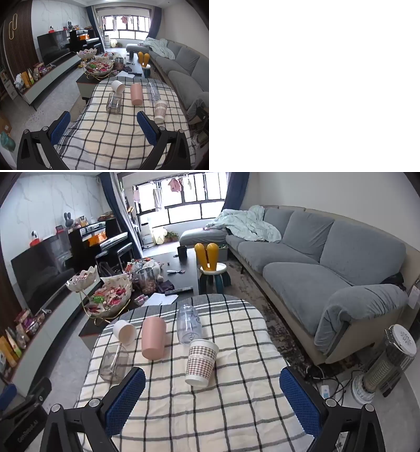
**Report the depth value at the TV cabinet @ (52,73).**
The TV cabinet @ (52,73) lies at roughly 50.7 inches from the camera.

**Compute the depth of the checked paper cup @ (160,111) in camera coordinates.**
The estimated depth of the checked paper cup @ (160,111) from the camera is 11.2 inches.

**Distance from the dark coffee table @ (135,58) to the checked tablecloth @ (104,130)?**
Measured point to point, the checked tablecloth @ (104,130) and the dark coffee table @ (135,58) are 50.8 inches apart.

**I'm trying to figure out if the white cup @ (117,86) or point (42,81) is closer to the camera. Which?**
For the white cup @ (117,86) versus point (42,81), closer to the camera is the white cup @ (117,86).

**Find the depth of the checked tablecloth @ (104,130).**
The distance from the camera to the checked tablecloth @ (104,130) comes out to 12.0 inches.

